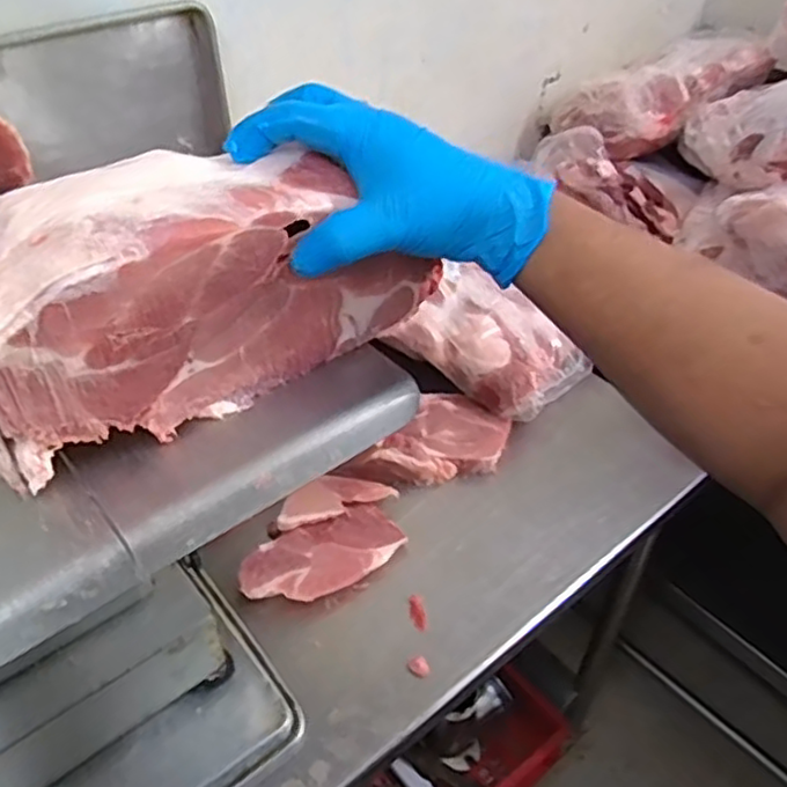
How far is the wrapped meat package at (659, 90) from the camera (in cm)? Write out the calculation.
Opposite edges: (549, 134), (763, 41)
Real size ≈ 37.3 cm
Size in the image = √((763 - 549)² + (134 - 41)²) = 233 px
Focal length ≈ 740 px
Distance from the camera = focal length · real size / size in the image = 740 · 37.3 / 233 = 118.5 cm
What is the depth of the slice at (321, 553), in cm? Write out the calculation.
Opposite edges: (240, 591), (399, 528)
Real size ≈ 18.1 cm
Size in the image = √((399 - 240)² + (591 - 528)²) = 171 px
Distance from the camera = focal length · real size / size in the image = 740 · 18.1 / 171 = 78.3 cm
